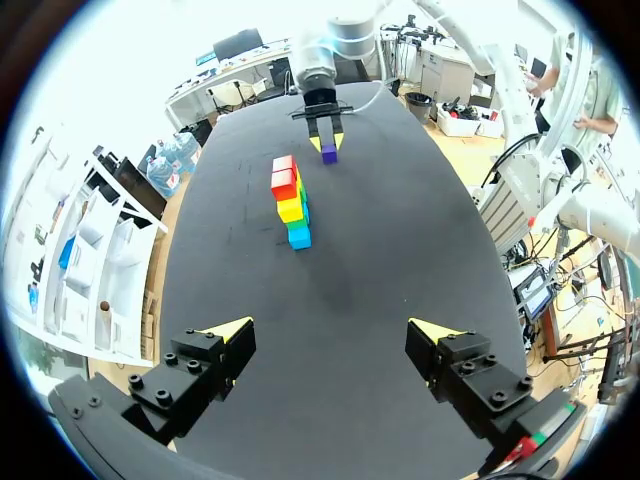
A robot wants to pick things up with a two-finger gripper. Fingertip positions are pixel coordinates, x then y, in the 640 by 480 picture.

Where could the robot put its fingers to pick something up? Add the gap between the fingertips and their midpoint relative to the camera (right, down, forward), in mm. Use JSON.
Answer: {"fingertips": [[270, 197], [305, 189]], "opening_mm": 53, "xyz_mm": [-61, -74, 295]}

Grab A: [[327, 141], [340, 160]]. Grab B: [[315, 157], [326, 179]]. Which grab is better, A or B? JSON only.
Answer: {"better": "A", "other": "finger_hits_object"}

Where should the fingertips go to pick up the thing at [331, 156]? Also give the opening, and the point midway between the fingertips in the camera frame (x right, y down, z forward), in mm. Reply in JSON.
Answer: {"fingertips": [[310, 147], [345, 135]], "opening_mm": 86, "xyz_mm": [-3, -231, 428]}

